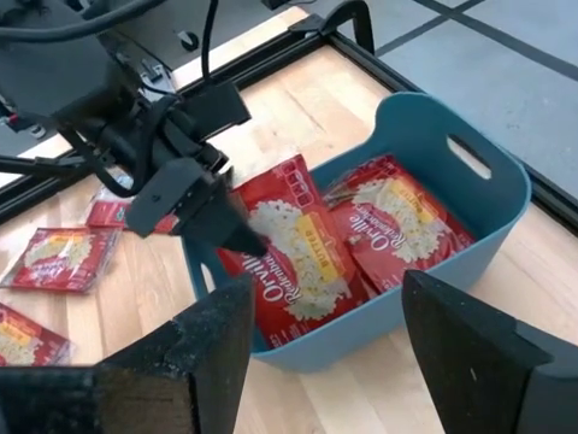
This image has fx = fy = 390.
Query: From the camera's view, which side of the gripper is the red snack packet at (401, 230) on, left or right?
Result: right
Query: If we cropped this photo down to only its left half, would the part of the basket at (417, 124) still be in it?
Result: no
Query: Should the camera pan left to bring the red snack packet at (401, 230) to the centre of the shot?
Result: no
Query: Bucketing x into two bins where bin 0 is the right half, which does the part of the basket at (417, 124) fall in, column 1 or column 0?
Result: column 0
